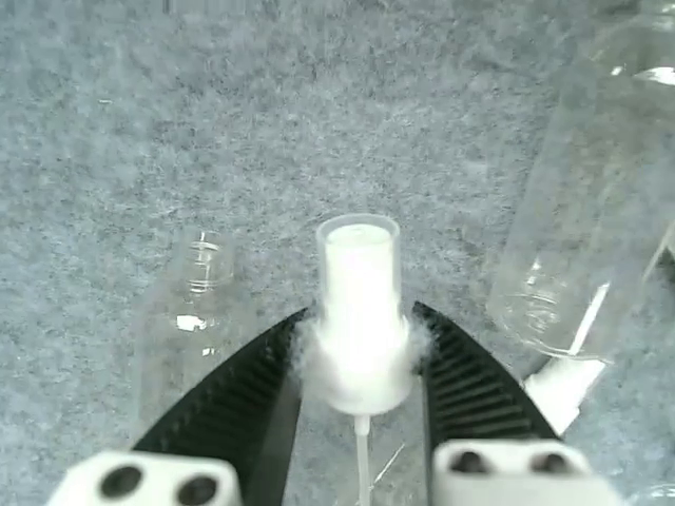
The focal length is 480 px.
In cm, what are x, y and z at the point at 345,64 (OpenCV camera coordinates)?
(0.3, -5.8, 14.9)

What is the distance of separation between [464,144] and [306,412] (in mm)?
129

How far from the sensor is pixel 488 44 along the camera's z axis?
146mm

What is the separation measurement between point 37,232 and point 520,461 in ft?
0.577

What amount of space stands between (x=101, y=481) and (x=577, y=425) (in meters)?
0.197

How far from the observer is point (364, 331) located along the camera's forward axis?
112 millimetres

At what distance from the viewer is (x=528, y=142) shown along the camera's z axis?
15.8 centimetres

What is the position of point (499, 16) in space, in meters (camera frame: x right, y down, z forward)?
(0.048, -0.070, 0.142)

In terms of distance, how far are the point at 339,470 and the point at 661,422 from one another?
0.467ft

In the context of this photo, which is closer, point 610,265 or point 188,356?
point 610,265

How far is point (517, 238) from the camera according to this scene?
17.2 centimetres

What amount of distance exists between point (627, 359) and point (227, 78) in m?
0.185

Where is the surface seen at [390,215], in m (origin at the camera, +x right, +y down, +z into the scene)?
(0.019, -0.013, 0.170)

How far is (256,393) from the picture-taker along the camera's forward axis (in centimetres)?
10.1

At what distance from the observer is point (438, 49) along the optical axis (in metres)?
0.147

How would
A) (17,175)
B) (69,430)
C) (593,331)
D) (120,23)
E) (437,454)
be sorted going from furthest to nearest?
(69,430)
(593,331)
(17,175)
(120,23)
(437,454)

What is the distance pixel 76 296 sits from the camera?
18.6 cm

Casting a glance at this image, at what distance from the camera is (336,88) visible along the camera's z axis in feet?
0.499

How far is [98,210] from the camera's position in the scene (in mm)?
171

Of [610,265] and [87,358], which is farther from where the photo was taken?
[87,358]

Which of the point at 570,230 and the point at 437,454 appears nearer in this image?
the point at 437,454

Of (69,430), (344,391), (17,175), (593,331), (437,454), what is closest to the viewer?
(437,454)

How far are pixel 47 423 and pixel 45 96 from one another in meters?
0.143
